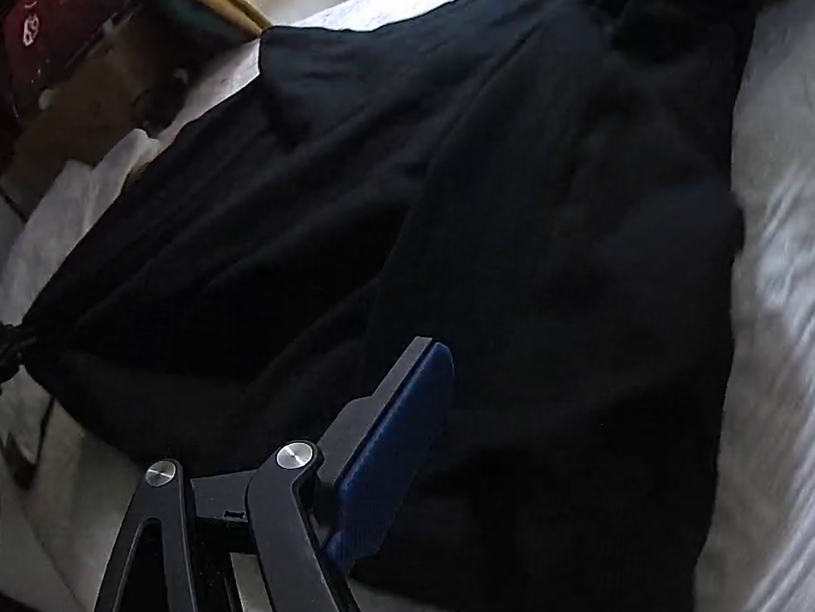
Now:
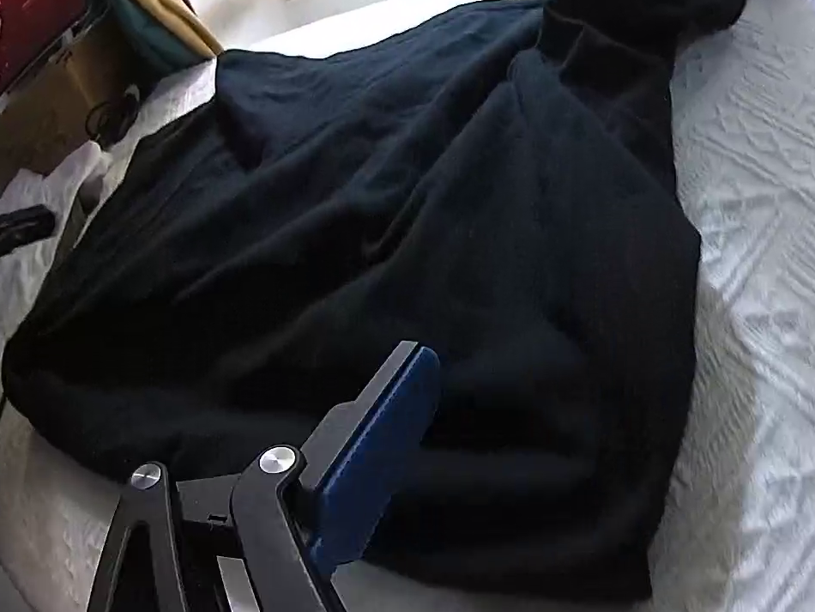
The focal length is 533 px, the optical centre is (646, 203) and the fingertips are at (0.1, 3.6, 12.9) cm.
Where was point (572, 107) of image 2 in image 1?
[624, 79]
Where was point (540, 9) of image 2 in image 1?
out of view
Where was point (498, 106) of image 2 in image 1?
[544, 78]
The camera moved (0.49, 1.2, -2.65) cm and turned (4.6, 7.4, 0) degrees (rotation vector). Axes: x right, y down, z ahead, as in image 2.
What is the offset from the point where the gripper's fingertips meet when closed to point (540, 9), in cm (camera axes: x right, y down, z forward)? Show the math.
Same point in image 1: out of view, so can't triangulate
Depth by eye ~ 31.8 cm
Right of the camera ~ -6.8 cm
Down from the camera ~ -12.3 cm
From the fingertips = (right, down, depth) - fingertips = (-6.8, -12.3, 31.8) - (0.1, 3.6, 12.9) = (-6.9, -15.9, 18.9) cm
Would closing now pinch that exact spot? no
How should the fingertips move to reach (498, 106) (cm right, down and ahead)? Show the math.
Same point in image 1: (544, 78)
Lens distortion: too large to triangulate
Depth by eye ~ 22.8 cm
Right of the camera ~ -6.6 cm
Down from the camera ~ -4.3 cm
From the fingertips = (right, down, depth) - fingertips = (-6.6, -4.3, 22.8) - (0.1, 3.6, 12.9) = (-6.7, -7.9, 9.9) cm
Would closing now pinch that exact spot? no
